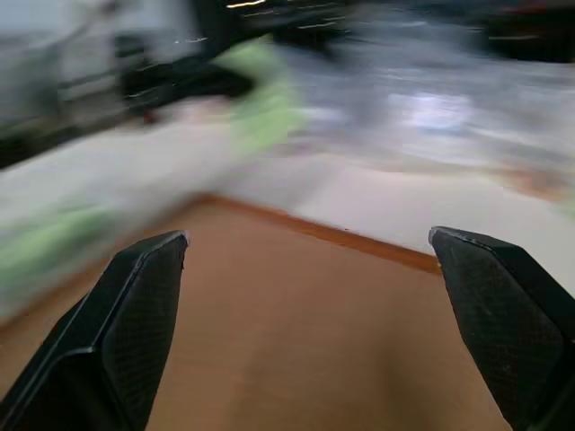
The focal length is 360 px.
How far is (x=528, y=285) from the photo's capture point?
64mm

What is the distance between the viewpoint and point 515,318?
0.07m

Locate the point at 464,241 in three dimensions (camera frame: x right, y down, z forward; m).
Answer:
(0.044, 0.006, 0.085)

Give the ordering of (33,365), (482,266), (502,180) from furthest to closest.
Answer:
(502,180), (482,266), (33,365)

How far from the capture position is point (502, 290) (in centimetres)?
6.9

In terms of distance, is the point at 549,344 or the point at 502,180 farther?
the point at 502,180

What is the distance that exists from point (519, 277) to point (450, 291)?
0.03 meters

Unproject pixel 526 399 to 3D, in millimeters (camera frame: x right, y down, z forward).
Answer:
(44, 33, 63)

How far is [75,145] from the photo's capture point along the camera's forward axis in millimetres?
793

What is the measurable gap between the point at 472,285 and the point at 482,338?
1.2 cm

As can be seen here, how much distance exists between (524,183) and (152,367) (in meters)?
0.40

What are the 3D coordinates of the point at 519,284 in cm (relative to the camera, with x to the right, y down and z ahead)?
(4.4, 1.3, 6.5)

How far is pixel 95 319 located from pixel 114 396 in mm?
13

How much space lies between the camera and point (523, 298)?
64 mm

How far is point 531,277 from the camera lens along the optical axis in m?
0.07

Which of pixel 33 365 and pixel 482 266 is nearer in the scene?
pixel 33 365

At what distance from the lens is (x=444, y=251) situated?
0.10 metres

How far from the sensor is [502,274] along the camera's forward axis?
6.9 cm

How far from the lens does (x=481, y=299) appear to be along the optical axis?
7.7 centimetres

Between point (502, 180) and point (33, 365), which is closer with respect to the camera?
point (33, 365)

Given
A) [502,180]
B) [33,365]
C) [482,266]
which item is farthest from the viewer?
[502,180]

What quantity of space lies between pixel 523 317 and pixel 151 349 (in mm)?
71
